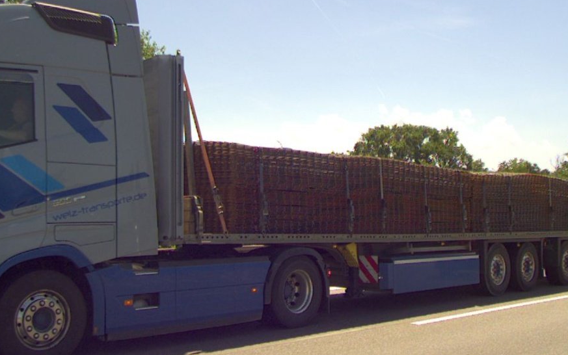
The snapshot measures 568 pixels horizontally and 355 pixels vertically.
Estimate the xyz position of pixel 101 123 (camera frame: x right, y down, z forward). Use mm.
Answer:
(-1996, -571, 6978)

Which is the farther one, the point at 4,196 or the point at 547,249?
the point at 547,249

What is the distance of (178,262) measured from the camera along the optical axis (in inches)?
333

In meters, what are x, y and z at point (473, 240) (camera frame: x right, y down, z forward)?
(3.62, 1.19, 12.62)

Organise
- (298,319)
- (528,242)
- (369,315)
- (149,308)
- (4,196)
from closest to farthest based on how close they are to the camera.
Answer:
(4,196)
(149,308)
(298,319)
(369,315)
(528,242)

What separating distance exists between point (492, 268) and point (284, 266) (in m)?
5.79

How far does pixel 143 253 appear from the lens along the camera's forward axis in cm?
722

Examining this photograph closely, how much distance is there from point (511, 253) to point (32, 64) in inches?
403

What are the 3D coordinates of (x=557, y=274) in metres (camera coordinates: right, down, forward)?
(6.34, 2.20, 15.37)

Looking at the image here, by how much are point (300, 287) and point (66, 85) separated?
163 inches

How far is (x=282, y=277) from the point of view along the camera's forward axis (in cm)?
868

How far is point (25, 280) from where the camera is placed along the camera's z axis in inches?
245

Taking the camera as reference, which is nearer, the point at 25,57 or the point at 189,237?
the point at 25,57

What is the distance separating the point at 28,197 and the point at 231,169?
3258 mm

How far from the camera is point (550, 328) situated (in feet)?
29.1

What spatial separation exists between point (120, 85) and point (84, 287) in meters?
2.18

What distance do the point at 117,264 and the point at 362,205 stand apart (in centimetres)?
418

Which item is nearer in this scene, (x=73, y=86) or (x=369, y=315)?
(x=73, y=86)

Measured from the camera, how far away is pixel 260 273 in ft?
27.6

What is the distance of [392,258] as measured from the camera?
10.4m

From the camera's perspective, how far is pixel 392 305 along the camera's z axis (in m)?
10.9

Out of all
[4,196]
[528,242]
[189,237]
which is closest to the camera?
[4,196]

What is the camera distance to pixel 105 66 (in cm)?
707
